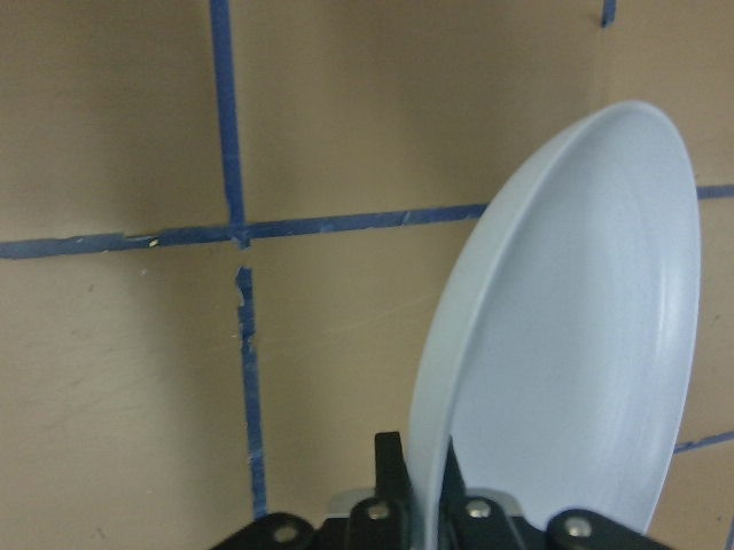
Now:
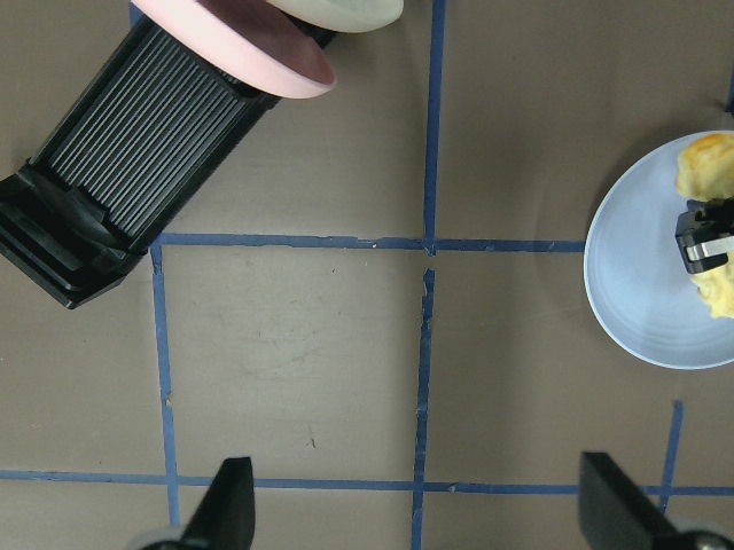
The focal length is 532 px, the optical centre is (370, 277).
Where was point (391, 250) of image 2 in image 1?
[181, 246]
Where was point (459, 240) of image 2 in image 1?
[282, 222]
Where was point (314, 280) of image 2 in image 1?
[60, 304]
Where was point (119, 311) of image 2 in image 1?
out of view
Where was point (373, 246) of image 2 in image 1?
[151, 244]
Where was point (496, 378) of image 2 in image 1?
[350, 398]
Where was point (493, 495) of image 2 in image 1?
hidden
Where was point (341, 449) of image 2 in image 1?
[146, 531]
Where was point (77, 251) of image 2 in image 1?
out of view
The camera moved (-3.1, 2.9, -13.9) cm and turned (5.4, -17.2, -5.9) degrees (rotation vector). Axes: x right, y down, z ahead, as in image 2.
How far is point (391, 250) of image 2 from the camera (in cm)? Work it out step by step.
Match in image 1: (181, 246)
Lens distortion: small
Without the rotation = (181, 246) rotated by (-5.4, 17.2, 5.9) degrees = (350, 287)
Disparity in x = 350 - 391 = -41 px
Pixels from centre = 350 - 370 = -20 px
Depth = (focal length * move right - pixels from centre * move ahead) / disparity = (532 * (-3.1) - (-20) * (-13.9)) / (-41) = (-1649.2 - 278) / (-41) = -1927.2 / (-41) = 47.0 cm
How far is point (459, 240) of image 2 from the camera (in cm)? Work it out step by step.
Match in image 1: (282, 222)
Lens distortion: small
Without the rotation = (282, 222) rotated by (-5.4, 17.2, 5.9) degrees = (446, 272)
Disparity in y = 272 - 240 = 32 px
Pixels from centre = 272 - 277 = -5 px
Depth = (focal length * move down - pixels from centre * move ahead) / disparity = (532 * 2.9 - (-5) * (-13.9)) / 32 = (1542.8 - 69.5) / 32 = 1473.3 / 32 = 46.0 cm
